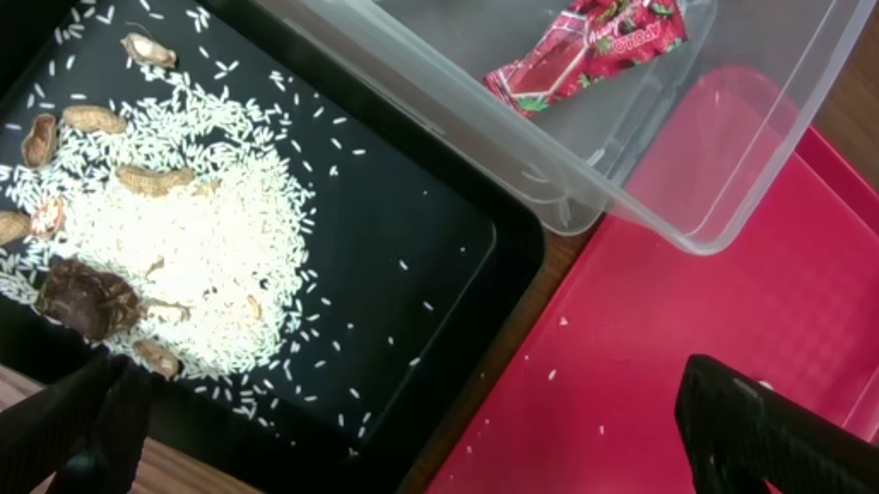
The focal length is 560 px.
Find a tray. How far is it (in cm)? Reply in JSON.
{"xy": [414, 214], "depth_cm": 31.2}
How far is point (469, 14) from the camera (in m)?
0.312
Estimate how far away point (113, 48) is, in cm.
26.4
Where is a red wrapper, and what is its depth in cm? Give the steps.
Location: (619, 26)
Edges: (565, 11), (600, 80)
Apparent size = √((600 - 565)² + (80 - 11)²) = 77 px
Real size ≈ 4.3 cm
Depth = focal length · real size / apparent size = 560 · 4.3 / 77 = 31.3 cm
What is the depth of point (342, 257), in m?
0.302
